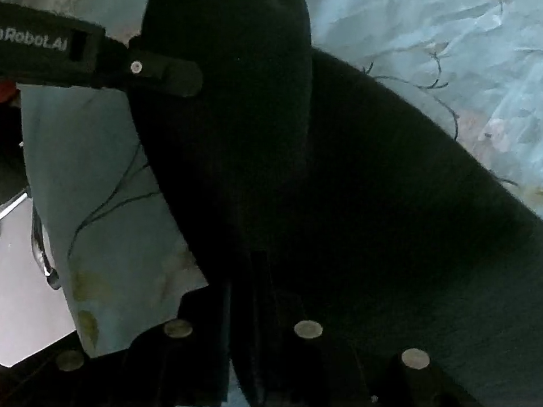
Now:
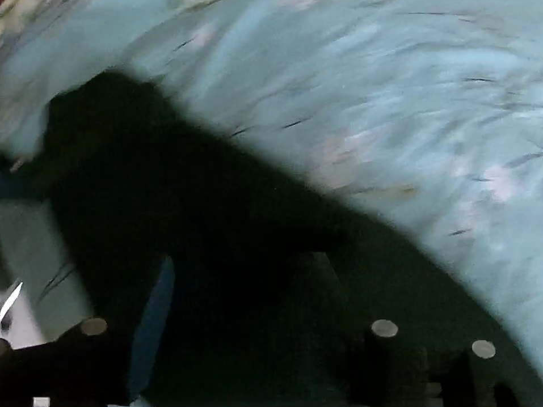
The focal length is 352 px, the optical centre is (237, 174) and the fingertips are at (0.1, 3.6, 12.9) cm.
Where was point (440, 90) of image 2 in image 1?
out of view
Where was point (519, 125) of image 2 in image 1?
out of view
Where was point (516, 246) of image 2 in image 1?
out of view
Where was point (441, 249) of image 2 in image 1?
out of view
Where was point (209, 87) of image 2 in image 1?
[330, 22]
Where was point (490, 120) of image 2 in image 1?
out of view
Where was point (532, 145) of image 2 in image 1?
out of view
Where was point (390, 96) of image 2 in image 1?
[519, 92]
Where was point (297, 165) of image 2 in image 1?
[447, 132]
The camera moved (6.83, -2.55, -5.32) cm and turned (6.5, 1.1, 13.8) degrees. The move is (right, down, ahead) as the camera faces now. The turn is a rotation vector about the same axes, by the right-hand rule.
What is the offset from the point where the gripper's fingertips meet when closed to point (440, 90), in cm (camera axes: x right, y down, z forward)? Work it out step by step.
Same point in image 1: out of view, so can't triangulate
Depth ≈ 25.4 cm
Right of the camera ≈ 17.0 cm
Down from the camera ≈ -7.0 cm
From the fingertips = (right, down, depth) - fingertips = (17.0, -7.0, 25.4) - (0.1, 3.6, 12.9) = (16.9, -10.6, 12.5) cm
Is that point where the fingertips would close? no
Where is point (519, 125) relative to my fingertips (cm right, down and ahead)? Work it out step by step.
Same point in image 1: out of view, so can't triangulate
Depth ≈ 21.3 cm
Right of the camera ≈ 22.7 cm
Down from the camera ≈ -3.9 cm
From the fingertips = (right, down, depth) - fingertips = (22.7, -3.9, 21.3) - (0.1, 3.6, 12.9) = (22.6, -7.5, 8.4) cm
Is that point where the fingertips would close? no
